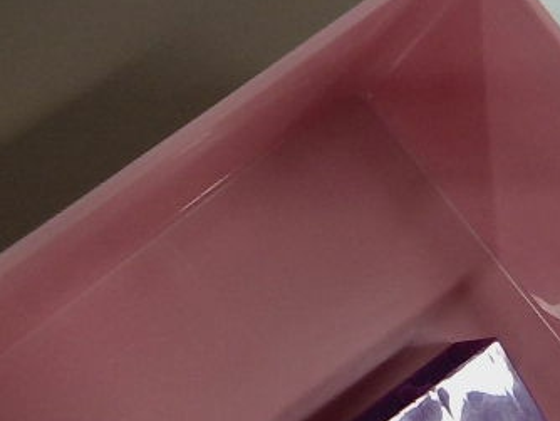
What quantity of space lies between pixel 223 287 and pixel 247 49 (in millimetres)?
96

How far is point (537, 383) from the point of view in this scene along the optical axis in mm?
313

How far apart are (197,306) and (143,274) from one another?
22 mm

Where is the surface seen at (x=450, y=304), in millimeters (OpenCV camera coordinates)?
(68, 37, 310)

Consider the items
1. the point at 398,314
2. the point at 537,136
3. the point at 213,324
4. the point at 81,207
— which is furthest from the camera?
the point at 398,314

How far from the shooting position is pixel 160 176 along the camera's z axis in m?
0.199

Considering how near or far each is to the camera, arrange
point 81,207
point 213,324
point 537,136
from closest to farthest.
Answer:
point 81,207 < point 537,136 < point 213,324

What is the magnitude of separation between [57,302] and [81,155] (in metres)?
0.054

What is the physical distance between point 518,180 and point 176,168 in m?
0.135

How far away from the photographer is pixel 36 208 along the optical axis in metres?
0.276

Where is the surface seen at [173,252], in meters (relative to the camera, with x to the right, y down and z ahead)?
(-0.038, 0.015, 0.283)

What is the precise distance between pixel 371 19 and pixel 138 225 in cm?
9.7

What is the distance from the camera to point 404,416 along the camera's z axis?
26.0cm

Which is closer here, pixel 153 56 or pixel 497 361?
pixel 497 361

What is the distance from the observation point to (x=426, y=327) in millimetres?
305

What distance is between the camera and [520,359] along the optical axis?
1.028 feet

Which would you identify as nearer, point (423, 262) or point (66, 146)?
point (66, 146)

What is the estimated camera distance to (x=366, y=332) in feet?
0.975

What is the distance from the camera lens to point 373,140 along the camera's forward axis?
0.314 m

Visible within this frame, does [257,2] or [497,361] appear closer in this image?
[497,361]

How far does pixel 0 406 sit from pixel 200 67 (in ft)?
0.454

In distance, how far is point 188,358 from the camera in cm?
27.7

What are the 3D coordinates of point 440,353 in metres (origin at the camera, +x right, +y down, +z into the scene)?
(0.062, 0.055, 0.301)
